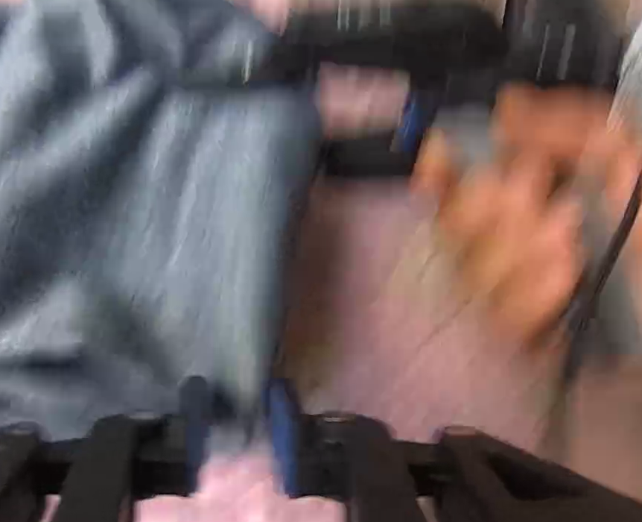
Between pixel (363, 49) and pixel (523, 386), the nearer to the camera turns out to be pixel (363, 49).
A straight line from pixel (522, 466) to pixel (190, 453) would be 59 millimeters long.
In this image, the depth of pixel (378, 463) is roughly 88 millimeters.
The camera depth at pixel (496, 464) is 89 millimeters.
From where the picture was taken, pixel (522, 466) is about 86 millimeters away.
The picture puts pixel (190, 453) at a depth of 96 millimeters.
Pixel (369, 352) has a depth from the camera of 303 millimeters.
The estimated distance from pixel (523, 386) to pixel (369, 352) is 134 millimeters.
